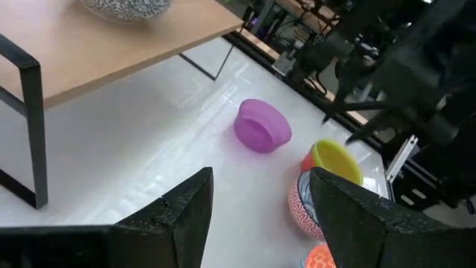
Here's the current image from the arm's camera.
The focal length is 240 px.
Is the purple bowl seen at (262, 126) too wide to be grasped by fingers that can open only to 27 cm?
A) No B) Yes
A
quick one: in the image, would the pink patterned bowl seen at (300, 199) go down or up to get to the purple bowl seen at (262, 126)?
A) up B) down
A
